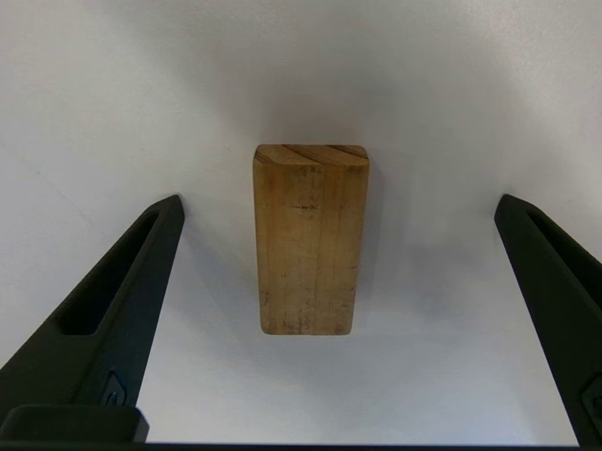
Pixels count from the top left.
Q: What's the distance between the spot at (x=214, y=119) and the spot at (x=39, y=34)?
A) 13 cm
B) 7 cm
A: B
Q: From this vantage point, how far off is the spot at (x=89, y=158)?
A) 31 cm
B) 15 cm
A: B
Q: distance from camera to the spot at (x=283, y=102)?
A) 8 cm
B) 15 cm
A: B
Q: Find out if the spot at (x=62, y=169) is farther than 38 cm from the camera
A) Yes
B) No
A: B
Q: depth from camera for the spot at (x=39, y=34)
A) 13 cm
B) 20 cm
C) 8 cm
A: A
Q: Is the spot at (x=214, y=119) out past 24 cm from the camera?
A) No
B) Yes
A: A
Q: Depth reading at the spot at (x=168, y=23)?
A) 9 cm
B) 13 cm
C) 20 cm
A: B
